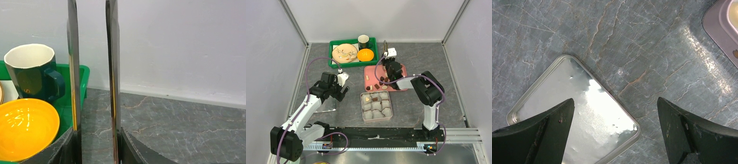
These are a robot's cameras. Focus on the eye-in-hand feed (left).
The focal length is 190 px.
Q: Please estimate how far the dark mug seen at 33,70 lies ahead of the gripper tips along its pointing axis. (Unit: centimeters)
A: 15.6 cm
Q: Please estimate how far the orange bowl seen at 16,127 lies ahead of the gripper tips along its pointing axis. (Unit: centimeters)
A: 9.1 cm
Q: Sideways adjustment for the orange bowl seen at 16,127 (centimeters)?
A: 13.7 cm to the left
Q: How far laterally do the gripper fingers have to travel to be aligned with the dark mug seen at 33,70 (centimeters)?
A: 10.5 cm to the left
